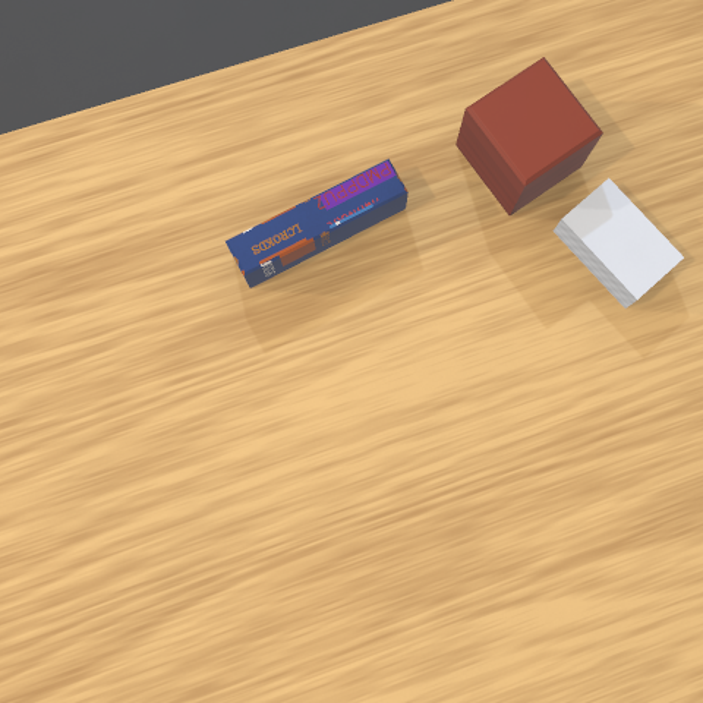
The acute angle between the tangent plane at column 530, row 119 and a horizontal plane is 0°.
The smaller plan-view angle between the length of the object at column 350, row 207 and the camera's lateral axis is 28°.
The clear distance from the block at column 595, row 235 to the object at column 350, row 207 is 4.9 centimeters.
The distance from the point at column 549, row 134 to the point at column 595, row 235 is 3.6 centimeters.
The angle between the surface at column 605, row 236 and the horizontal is 0°.
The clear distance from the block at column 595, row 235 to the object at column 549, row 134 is 1.0 centimeters.
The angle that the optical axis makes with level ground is 80°.
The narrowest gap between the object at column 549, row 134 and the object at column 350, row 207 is 2.5 centimeters.
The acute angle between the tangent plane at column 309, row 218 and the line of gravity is 90°.
